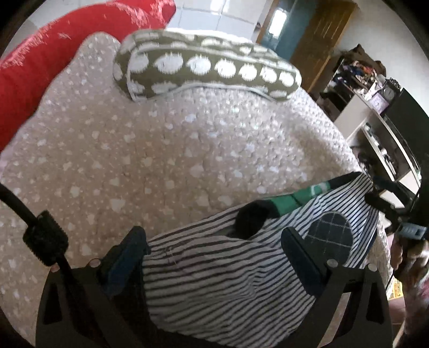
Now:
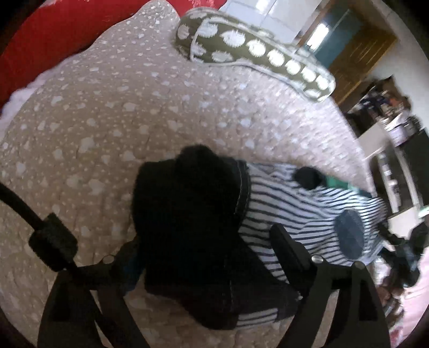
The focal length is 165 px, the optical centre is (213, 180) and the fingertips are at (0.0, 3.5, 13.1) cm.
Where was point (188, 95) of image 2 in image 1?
[129, 156]
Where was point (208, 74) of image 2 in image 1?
[151, 115]
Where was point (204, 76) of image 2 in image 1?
[147, 118]
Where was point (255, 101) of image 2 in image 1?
[208, 134]
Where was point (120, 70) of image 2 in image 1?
[65, 138]
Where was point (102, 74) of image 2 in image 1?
[48, 147]
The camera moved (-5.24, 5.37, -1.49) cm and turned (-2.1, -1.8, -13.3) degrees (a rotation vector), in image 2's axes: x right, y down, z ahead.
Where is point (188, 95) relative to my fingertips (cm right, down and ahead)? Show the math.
In image 1: (129, 156)
Lens distortion: too large to triangulate
Depth by eye ≈ 19.6 cm
Right of the camera ≈ -3.3 cm
Down from the camera ≈ -11.2 cm
From the fingertips = (right, down, depth) − fingertips = (-3.3, -11.2, 19.6) − (0.0, 3.5, 13.1) = (-3.3, -14.7, 6.5) cm
Between the fingers? no
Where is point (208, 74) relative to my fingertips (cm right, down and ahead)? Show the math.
In image 1: (151, 115)
Lens distortion: too large to triangulate
Depth by eye ≈ 24.0 cm
Right of the camera ≈ -0.9 cm
Down from the camera ≈ -18.0 cm
From the fingertips = (right, down, depth) − fingertips = (-0.9, -18.0, 24.0) − (0.0, 3.5, 13.1) = (-0.9, -21.5, 10.9) cm
Between the fingers? no
